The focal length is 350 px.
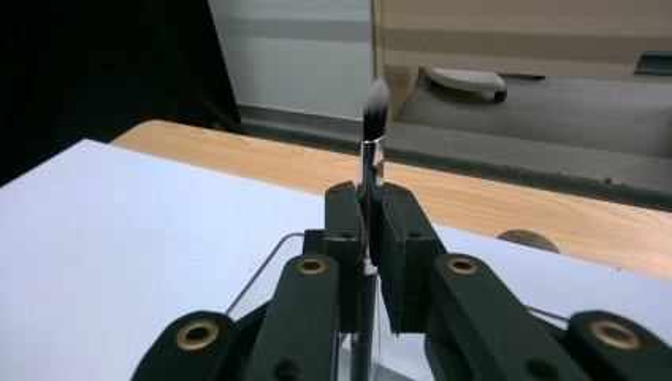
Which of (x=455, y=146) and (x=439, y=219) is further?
(x=455, y=146)

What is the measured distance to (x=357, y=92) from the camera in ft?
4.645

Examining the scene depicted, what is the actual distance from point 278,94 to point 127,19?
619 millimetres

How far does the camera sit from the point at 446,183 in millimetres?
355

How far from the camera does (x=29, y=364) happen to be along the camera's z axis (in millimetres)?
231

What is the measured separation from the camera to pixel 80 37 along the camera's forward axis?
1101mm

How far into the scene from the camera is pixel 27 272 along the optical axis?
0.295 m

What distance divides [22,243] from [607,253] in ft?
1.690

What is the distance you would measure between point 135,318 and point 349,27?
1237 mm

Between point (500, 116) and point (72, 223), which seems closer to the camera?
point (72, 223)

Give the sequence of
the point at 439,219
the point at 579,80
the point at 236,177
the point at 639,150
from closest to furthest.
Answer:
the point at 439,219
the point at 236,177
the point at 639,150
the point at 579,80

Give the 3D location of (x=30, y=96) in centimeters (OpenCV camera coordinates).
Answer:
(-90.8, -28.1, 102.1)

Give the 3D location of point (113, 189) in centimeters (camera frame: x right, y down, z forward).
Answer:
(-24.3, 0.0, 37.5)

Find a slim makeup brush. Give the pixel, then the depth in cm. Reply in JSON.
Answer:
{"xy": [373, 150], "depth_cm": 9.5}

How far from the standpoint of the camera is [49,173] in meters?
0.413

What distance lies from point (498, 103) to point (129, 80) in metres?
1.590

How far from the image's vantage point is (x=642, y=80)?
3.376ft

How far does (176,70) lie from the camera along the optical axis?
1.356 meters
